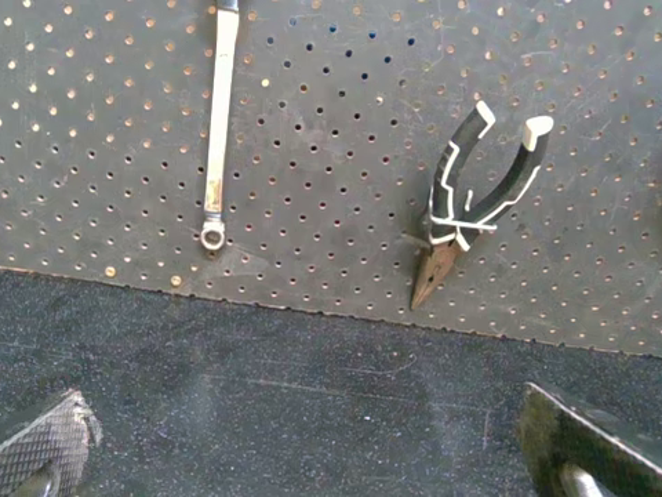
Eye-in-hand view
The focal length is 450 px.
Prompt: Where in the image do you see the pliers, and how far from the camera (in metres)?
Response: <444, 214>, 0.301m

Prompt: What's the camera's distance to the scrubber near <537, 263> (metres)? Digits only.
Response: not in view

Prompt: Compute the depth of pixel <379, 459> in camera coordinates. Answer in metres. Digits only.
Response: 0.261

